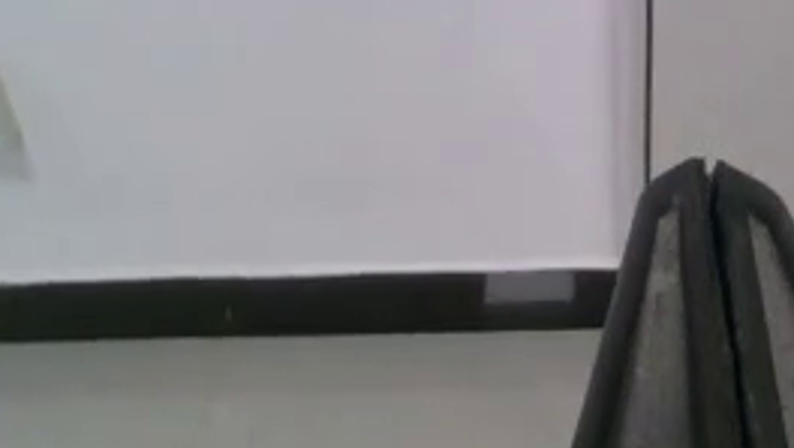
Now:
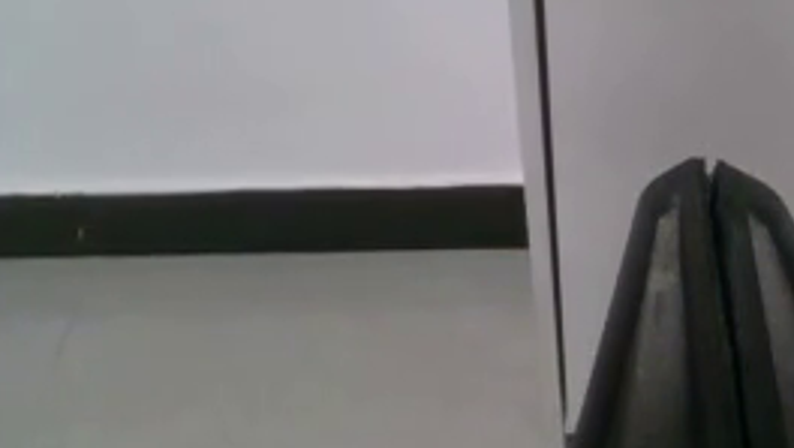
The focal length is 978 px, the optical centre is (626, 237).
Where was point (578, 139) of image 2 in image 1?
[684, 141]
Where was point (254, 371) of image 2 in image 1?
[377, 415]
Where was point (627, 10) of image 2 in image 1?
[719, 49]
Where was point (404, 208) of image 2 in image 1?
[499, 286]
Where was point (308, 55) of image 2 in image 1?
[438, 157]
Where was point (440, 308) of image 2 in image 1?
[527, 366]
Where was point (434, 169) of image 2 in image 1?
[525, 253]
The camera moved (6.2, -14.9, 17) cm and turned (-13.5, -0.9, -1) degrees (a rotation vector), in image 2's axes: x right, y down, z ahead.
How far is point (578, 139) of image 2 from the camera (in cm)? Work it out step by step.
In image 1: (684, 141)
Lens distortion: small
Without the rotation = (684, 141) rotated by (13.5, 0.9, 1) degrees = (707, -101)
Disparity in y = -101 - 139 = -240 px
Pixels from centre = -101 - 237 = -338 px
Depth = (focal length * move down - pixels from centre * move ahead) / disparity = (978 * (-14.9) - (-338) * 17) / (-240) = (-14572.2 - (-5746)) / (-240) = -8826.2 / (-240) = 36.8 cm
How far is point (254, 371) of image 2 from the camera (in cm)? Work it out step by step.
In image 1: (377, 415)
Lens distortion: small
Without the rotation = (377, 415) rotated by (13.5, 0.9, 1) degrees = (396, 178)
Disparity in y = 178 - 371 = -193 px
Pixels from centre = 178 - 237 = -59 px
Depth = (focal length * move down - pixels from centre * move ahead) / disparity = (978 * (-14.9) - (-59) * 17) / (-193) = (-14572.2 - (-1003)) / (-193) = -13569.2 / (-193) = 70.3 cm
